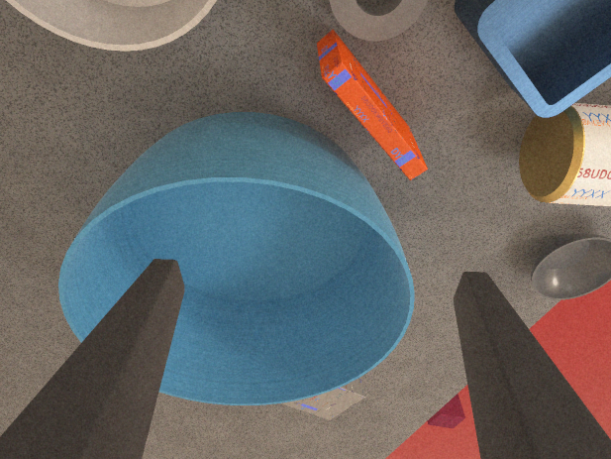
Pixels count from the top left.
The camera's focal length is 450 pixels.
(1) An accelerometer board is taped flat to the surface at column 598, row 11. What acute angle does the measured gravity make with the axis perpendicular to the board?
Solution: 0°.
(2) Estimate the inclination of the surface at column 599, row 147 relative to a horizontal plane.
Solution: 38°.
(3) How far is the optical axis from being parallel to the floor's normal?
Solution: 41°.
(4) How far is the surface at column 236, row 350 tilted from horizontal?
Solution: 82°.
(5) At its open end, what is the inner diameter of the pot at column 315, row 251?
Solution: 241 millimetres.
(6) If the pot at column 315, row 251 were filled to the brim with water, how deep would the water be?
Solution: 107 millimetres.
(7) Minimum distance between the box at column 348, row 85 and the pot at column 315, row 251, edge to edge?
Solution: 25 millimetres.
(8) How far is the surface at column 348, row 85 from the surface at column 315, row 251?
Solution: 200 millimetres.
